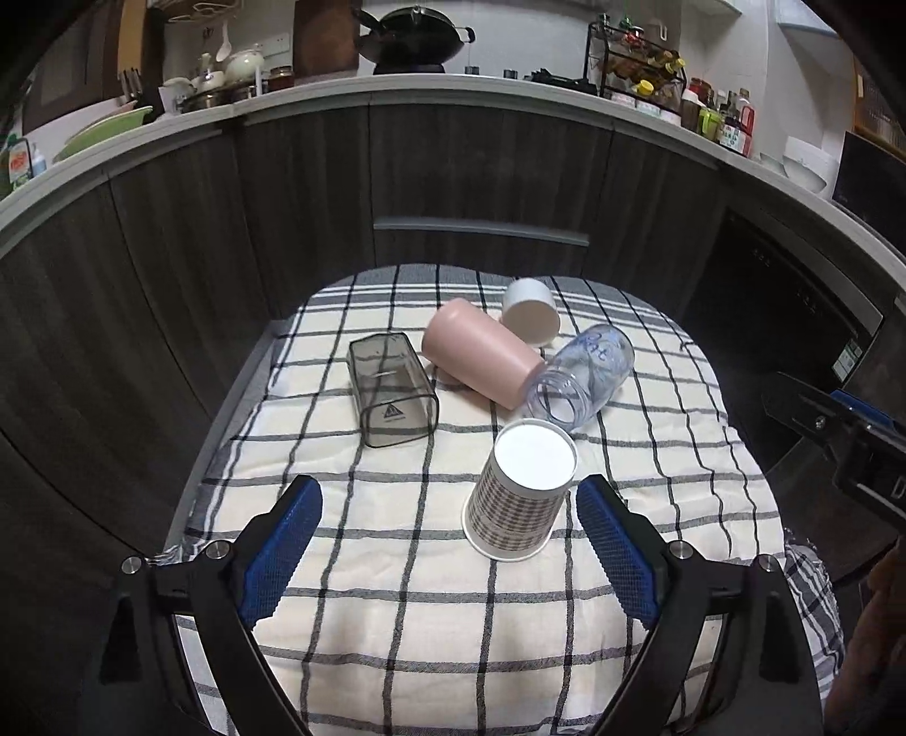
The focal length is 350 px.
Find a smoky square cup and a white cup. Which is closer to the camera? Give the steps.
Smoky square cup: at (391, 391), depth ≈ 27.9 cm
White cup: at (533, 320), depth ≈ 38.0 cm
Compare the depths: 27.9 < 38.0
Answer: smoky square cup
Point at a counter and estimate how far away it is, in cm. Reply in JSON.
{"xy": [397, 91], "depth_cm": 58.4}
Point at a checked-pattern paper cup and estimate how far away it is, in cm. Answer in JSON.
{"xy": [518, 496], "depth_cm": 18.6}
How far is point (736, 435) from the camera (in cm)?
32.1
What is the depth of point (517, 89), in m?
0.558
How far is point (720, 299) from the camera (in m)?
0.763
